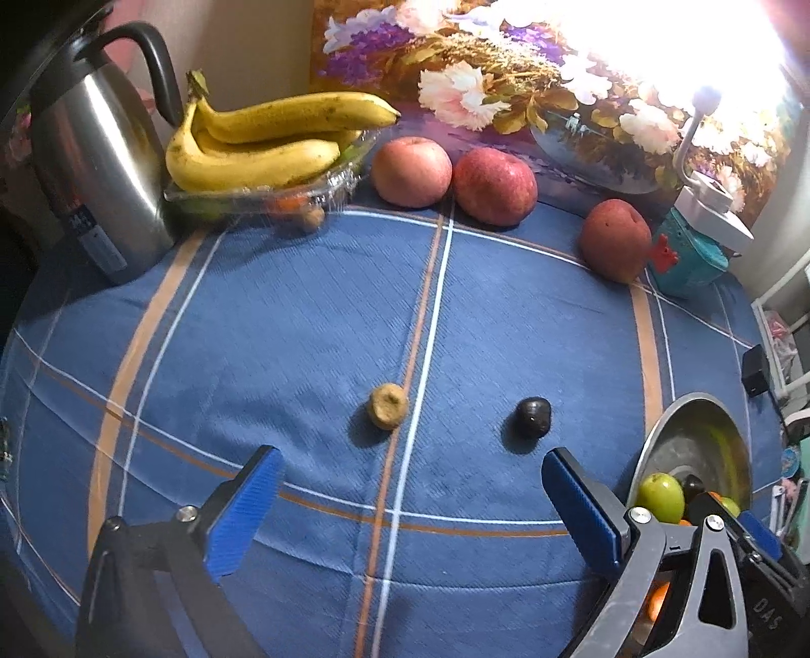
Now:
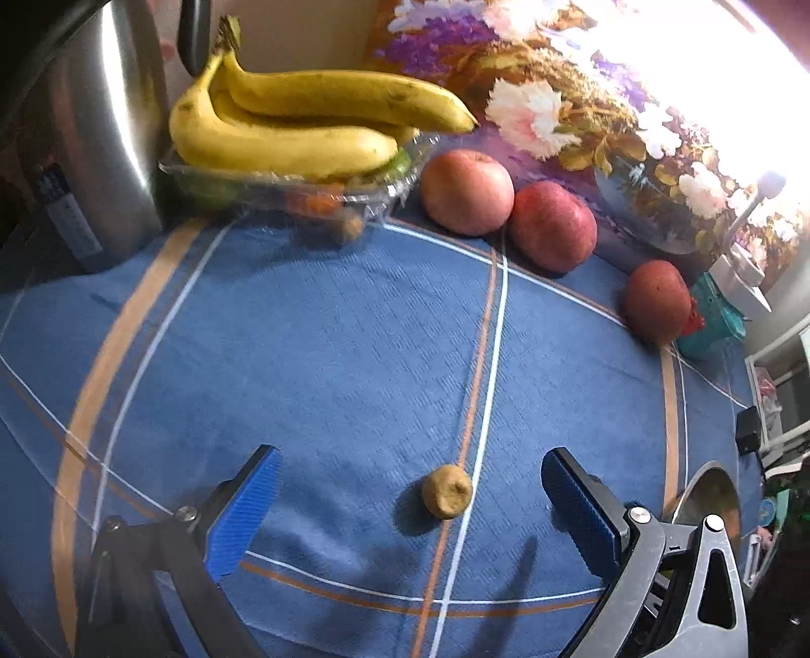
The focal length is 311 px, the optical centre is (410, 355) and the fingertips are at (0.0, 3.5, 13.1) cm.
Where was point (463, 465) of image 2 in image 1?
[407, 388]
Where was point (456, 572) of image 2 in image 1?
[405, 483]
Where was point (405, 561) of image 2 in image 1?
[358, 470]
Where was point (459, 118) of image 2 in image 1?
[382, 114]
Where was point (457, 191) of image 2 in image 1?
[395, 173]
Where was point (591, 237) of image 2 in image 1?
[527, 187]
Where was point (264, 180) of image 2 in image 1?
[240, 194]
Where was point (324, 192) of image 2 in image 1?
[290, 194]
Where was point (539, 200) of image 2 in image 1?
[470, 165]
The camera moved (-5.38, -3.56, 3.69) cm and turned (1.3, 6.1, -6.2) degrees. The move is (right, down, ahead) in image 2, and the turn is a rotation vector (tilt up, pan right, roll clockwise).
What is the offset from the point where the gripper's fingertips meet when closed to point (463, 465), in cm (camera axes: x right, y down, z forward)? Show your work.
Match in image 1: (407, 388)
Lens distortion: small
Corrected for the turn = (407, 388) rotated by (-1.3, -6.1, 6.2) degrees = (370, 393)
Shift in x = 370 − 463 = -93 px
Pixels from centre = 370 − 410 = -40 px
Depth = (focal length × move right − pixels from centre × move ahead) / shift = (311 × (-5.38) − (-40) × 3.69) / (-93) = (-1673.18 − (-147.6)) / (-93) = -1525.58 / (-93) = 16.4 cm
Right of the camera ≈ 3.0 cm
Down from the camera ≈ 6.1 cm
Offset = (right, down, depth) − fingertips = (3.0, 6.1, 16.4) − (0.0, 3.5, 13.1) = (3.0, 2.6, 3.3) cm
Would the fingertips close on that exact spot? no
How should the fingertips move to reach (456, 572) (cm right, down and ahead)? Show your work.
Match in image 1: (405, 483)
Lens distortion: too large to triangulate
Depth ≈ 13.3 cm
Right of the camera ≈ 2.5 cm
Down from the camera ≈ 11.3 cm
Offset = (right, down, depth) − fingertips = (2.5, 11.3, 13.3) − (0.0, 3.5, 13.1) = (2.5, 7.8, 0.2) cm
Would the fingertips close on that exact spot? no
